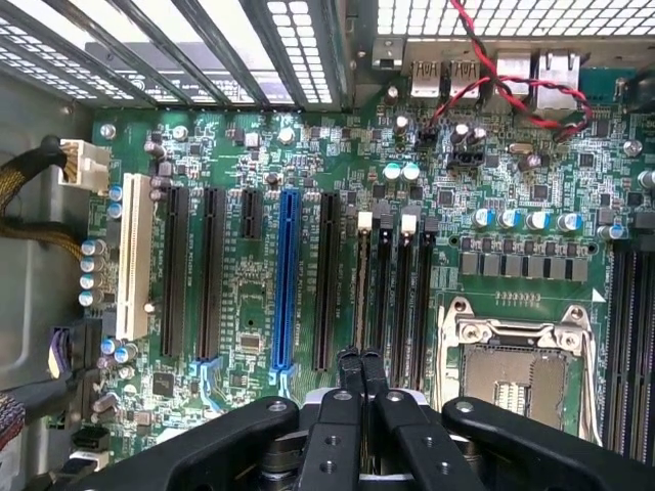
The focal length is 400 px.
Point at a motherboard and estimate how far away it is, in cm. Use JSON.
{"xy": [262, 242], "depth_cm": 21.4}
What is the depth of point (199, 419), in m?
0.22
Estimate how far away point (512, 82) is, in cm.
17.3
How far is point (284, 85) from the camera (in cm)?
18.1
